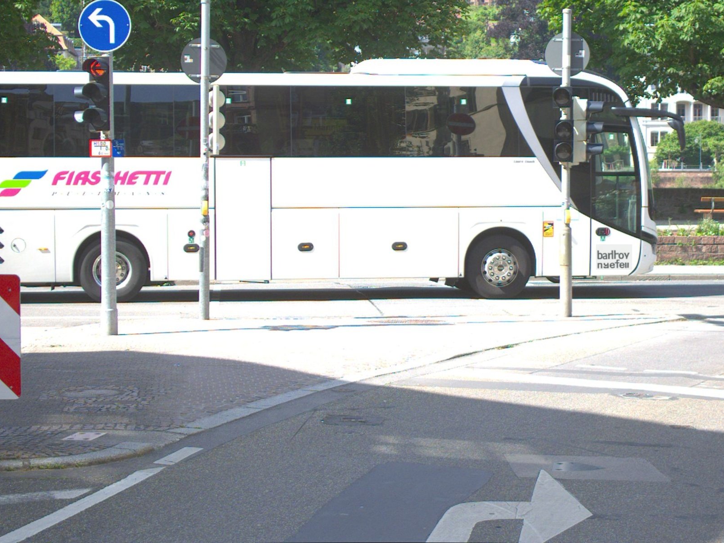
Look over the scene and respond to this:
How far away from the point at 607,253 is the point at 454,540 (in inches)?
691

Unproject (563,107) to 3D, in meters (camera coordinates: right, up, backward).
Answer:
(2.66, 2.14, -20.39)

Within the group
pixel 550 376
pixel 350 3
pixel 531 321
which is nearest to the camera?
pixel 550 376

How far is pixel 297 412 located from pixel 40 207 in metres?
12.3

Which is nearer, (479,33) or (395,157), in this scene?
(395,157)

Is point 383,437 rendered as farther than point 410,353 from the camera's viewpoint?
No

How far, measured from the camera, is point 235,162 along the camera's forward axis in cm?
2390

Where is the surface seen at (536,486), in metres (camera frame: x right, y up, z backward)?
(1.02, -1.24, -9.00)

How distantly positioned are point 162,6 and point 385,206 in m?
12.1

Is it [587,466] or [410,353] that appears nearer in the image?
[587,466]

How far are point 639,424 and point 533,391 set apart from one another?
1.90 m

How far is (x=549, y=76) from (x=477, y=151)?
168 centimetres

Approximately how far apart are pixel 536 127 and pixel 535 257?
2.05 metres

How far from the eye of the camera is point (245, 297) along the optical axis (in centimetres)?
2479

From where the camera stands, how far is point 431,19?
36.0 m

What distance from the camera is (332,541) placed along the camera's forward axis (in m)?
7.58

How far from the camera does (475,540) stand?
755 cm

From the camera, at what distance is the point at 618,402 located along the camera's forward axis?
43.1 ft

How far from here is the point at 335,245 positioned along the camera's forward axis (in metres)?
24.1

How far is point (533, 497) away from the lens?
875cm

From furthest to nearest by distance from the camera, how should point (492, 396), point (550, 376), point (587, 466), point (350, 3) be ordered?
point (350, 3) > point (550, 376) > point (492, 396) > point (587, 466)

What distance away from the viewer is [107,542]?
754 cm

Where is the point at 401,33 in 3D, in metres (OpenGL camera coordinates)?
(0.92, 5.52, -36.25)
